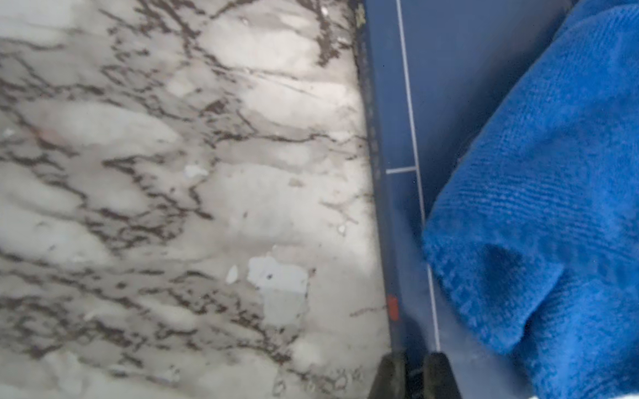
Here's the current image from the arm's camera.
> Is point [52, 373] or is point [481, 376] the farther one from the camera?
point [481, 376]
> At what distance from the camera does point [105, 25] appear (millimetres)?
89 millimetres
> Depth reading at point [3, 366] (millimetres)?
88 millimetres
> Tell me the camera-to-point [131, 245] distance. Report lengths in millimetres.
92 millimetres
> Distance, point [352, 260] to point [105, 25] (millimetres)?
75 millimetres
